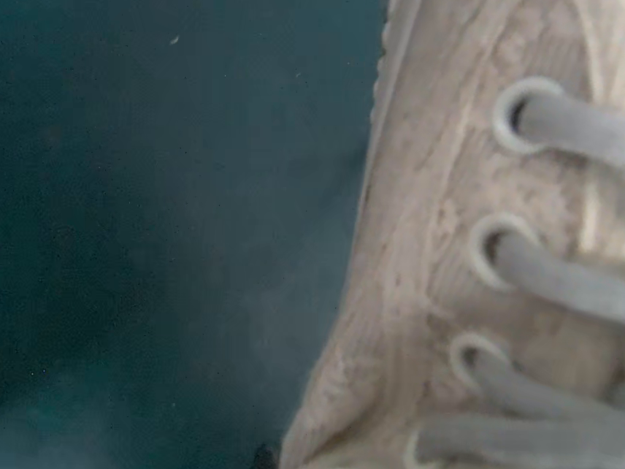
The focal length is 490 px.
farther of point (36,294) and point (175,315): point (175,315)
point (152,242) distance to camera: 0.16 meters
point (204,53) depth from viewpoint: 0.18 meters
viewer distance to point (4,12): 0.14 meters
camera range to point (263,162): 0.19 meters
